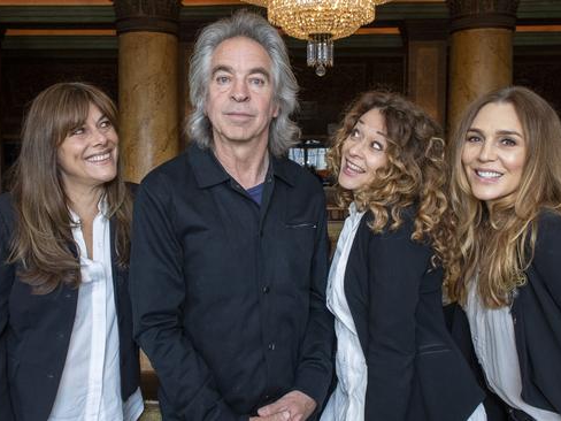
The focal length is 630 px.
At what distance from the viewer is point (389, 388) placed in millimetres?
1739

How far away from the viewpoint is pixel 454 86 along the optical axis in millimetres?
7769

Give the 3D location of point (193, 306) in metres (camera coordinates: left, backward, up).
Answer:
(0.24, -1.80, -0.27)

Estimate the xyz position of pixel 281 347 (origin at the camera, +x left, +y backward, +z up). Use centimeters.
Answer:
(0, -184, -40)

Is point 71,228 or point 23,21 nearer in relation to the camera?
point 71,228

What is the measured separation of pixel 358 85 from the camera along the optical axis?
542 inches

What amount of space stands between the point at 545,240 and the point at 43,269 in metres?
1.34

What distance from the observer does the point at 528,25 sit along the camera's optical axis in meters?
12.0

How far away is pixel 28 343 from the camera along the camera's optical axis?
1789mm

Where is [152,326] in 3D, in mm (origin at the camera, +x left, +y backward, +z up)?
(342, -1707, -309)

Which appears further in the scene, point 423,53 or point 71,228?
point 423,53

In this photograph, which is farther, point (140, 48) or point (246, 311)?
point (140, 48)

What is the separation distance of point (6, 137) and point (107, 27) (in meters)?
4.16

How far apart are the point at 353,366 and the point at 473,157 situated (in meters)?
0.71

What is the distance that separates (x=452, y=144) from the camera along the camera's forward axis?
196cm

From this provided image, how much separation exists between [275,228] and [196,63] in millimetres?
548

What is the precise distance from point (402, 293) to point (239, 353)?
49 cm

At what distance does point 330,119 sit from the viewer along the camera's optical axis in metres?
14.3

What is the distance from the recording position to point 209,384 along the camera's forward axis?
5.67 feet

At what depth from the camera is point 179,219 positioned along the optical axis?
5.77 ft

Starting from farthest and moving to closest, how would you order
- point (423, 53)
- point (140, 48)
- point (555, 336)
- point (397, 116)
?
point (423, 53) → point (140, 48) → point (397, 116) → point (555, 336)

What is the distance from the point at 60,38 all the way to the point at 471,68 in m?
9.49

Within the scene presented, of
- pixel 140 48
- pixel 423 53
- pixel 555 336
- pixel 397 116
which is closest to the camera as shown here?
pixel 555 336
